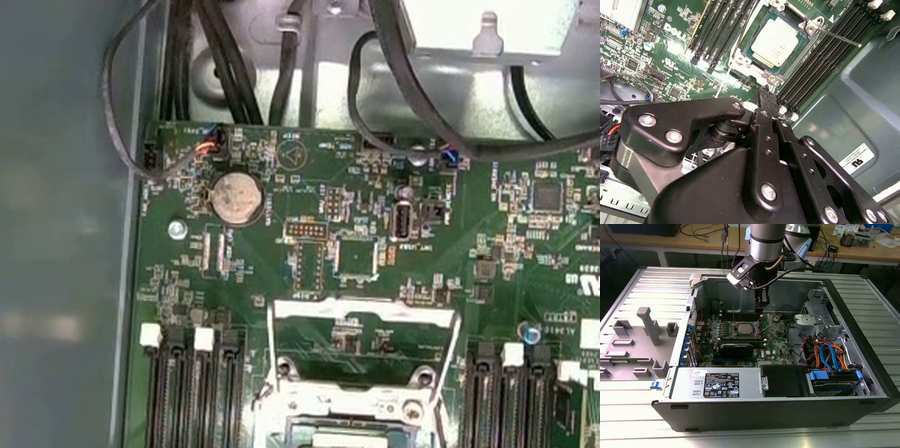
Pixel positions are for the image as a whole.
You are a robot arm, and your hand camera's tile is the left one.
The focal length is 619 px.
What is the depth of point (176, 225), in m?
0.247
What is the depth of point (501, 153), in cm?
23.4
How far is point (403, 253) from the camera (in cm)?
24.5
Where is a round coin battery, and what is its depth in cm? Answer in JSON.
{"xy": [237, 195], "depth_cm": 24.2}
